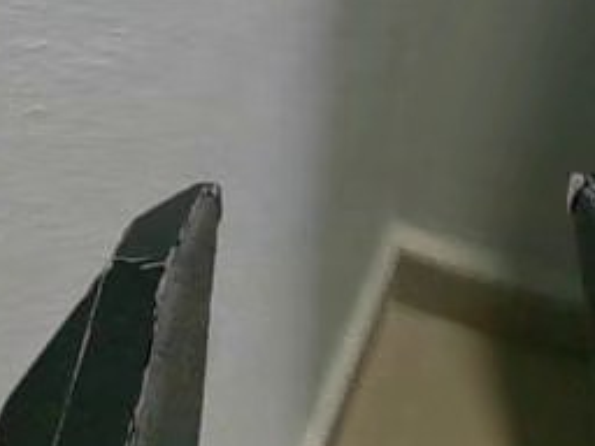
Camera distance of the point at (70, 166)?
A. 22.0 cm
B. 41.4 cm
A
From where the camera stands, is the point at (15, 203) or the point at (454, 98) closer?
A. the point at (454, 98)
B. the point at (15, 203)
B
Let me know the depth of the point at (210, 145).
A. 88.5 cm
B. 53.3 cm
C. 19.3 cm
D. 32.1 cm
D
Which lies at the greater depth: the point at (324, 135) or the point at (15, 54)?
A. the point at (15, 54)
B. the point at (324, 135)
B
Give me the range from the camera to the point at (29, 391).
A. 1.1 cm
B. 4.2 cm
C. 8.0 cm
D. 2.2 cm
C
